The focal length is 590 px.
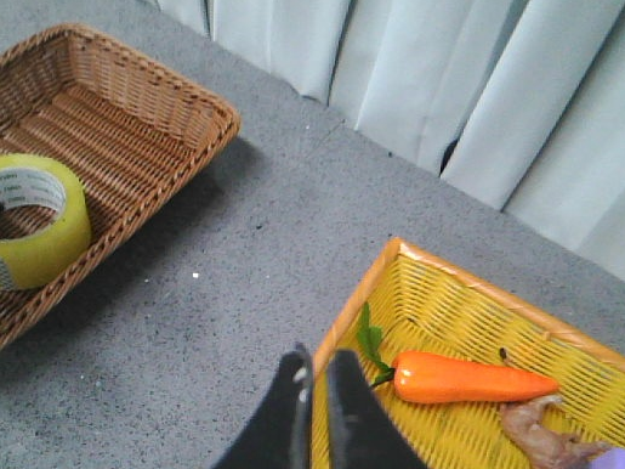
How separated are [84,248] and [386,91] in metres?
0.334

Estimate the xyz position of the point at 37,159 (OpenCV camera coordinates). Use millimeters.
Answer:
(-240, -65, 521)

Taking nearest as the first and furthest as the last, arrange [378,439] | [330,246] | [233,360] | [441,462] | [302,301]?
[378,439], [441,462], [233,360], [302,301], [330,246]

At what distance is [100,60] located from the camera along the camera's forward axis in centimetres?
63.4

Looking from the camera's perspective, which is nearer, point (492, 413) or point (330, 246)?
point (492, 413)

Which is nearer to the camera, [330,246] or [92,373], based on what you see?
[92,373]

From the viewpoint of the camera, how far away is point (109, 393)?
0.474m

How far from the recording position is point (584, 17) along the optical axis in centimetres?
47.3

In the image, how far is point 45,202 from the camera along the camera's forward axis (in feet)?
1.784

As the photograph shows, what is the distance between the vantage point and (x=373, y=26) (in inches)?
24.36

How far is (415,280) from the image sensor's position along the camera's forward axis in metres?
0.525

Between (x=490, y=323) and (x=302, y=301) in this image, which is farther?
(x=302, y=301)

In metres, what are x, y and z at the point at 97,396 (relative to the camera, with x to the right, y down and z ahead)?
(-0.169, 0.128, 0.472)

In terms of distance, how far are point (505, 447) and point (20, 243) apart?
0.419 m

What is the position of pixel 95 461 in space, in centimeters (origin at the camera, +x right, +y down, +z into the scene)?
(-16.0, 16.7, 44.3)

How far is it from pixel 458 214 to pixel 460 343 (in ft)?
0.559

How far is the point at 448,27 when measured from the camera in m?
0.529

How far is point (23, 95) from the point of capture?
613 millimetres

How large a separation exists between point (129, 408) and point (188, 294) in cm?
11.2

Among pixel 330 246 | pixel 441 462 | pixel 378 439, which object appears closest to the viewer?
pixel 378 439

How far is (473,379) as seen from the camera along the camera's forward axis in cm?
47.7

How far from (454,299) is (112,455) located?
301 mm

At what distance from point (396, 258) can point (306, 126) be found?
0.784 ft
